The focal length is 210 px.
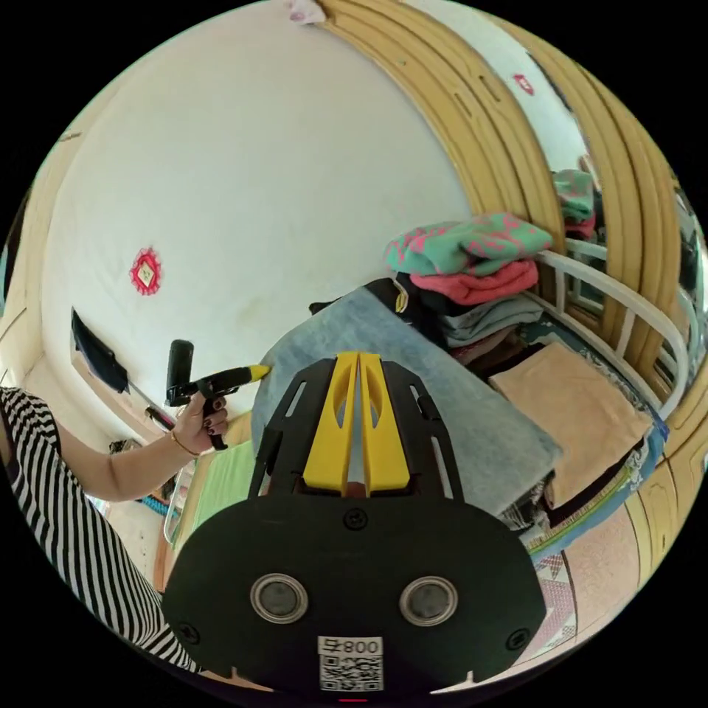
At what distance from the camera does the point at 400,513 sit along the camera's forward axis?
0.045m

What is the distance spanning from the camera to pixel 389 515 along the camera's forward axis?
0.147ft

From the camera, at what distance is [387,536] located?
0.132ft

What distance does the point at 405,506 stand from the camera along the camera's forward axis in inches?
1.84

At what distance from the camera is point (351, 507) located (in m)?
0.047
